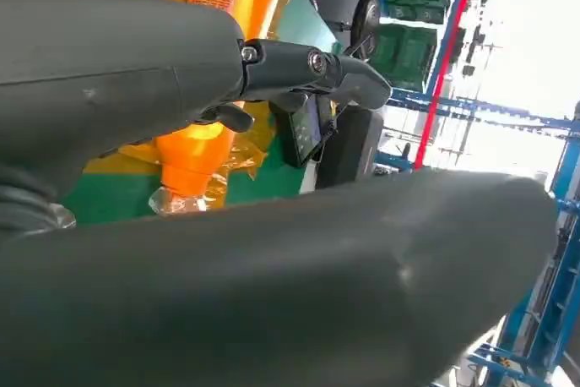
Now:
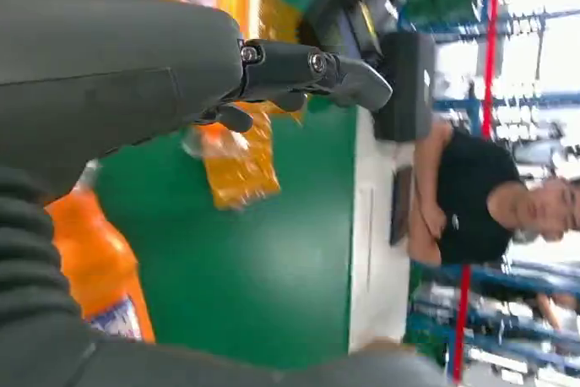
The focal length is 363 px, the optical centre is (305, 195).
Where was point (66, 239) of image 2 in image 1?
hidden
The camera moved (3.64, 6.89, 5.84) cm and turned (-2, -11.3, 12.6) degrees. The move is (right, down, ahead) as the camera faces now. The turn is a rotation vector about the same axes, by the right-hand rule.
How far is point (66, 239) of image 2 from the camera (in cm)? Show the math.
In image 1: hidden, so can't triangulate
Estimated depth ≈ 21.0 cm
